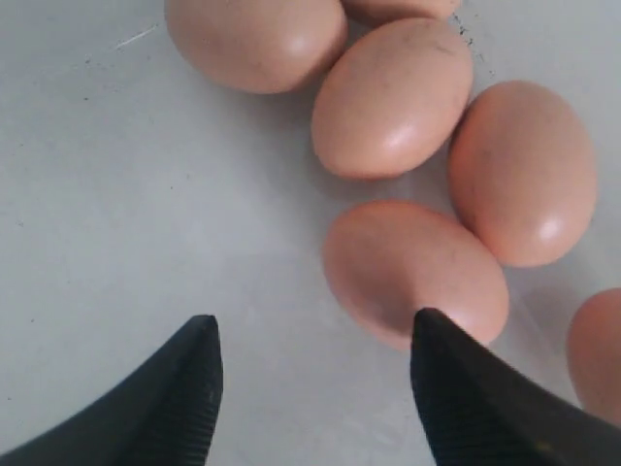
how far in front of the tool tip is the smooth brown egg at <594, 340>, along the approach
Approximately 0.020m
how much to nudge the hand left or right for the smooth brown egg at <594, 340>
Right by 0.084m
